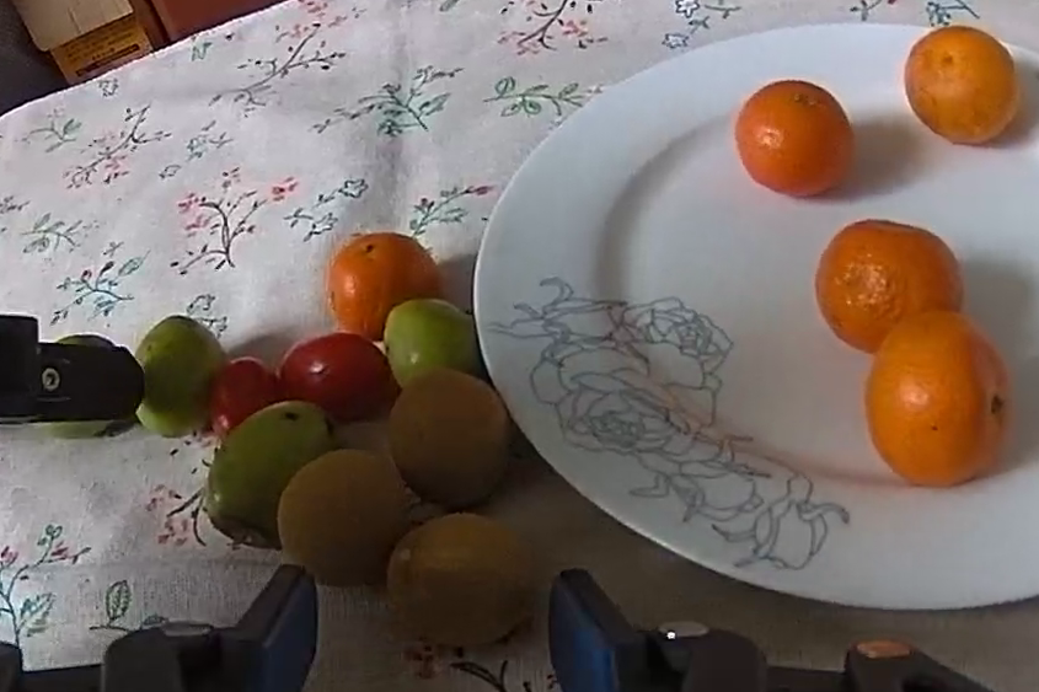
In this gripper camera view, is the kiwi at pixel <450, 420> too wide to fit between fingers that open to 1.1 cm? Return a boolean. True
Does the green fruit at pixel <279, 438> need moving right or left to be centred horizontally in the frame? right
Which side of the image would the kiwi move toward on its way to the orange at pixel <935, 393>, the left or the right? right
As the image shows it, is the green fruit at pixel <279, 438> left or right of the white plate at pixel <662, 349>? left
